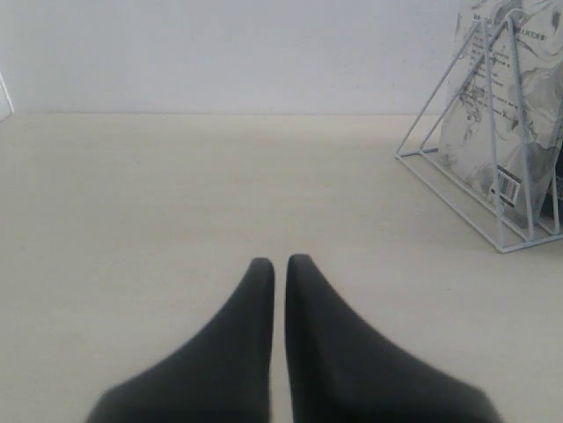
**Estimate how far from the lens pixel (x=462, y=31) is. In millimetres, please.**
Roughly 462 mm.

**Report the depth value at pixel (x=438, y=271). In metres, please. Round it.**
Roughly 0.39 m.

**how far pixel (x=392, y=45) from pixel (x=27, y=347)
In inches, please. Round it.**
Roughly 22 in.

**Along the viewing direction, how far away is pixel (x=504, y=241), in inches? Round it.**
Roughly 17 in.

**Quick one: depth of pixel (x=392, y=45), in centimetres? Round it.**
Roughly 63 cm.

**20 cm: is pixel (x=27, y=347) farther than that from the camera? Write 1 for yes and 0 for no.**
1

